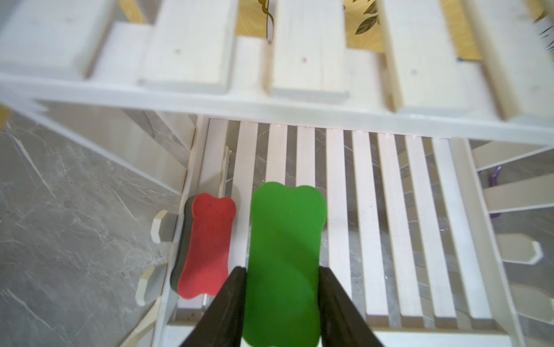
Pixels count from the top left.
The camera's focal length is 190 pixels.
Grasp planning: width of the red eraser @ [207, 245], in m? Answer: Approx. 0.030 metres.
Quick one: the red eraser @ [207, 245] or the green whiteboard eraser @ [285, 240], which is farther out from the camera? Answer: The red eraser.
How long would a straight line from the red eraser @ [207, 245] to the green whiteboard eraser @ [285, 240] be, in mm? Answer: Approx. 85 millimetres.
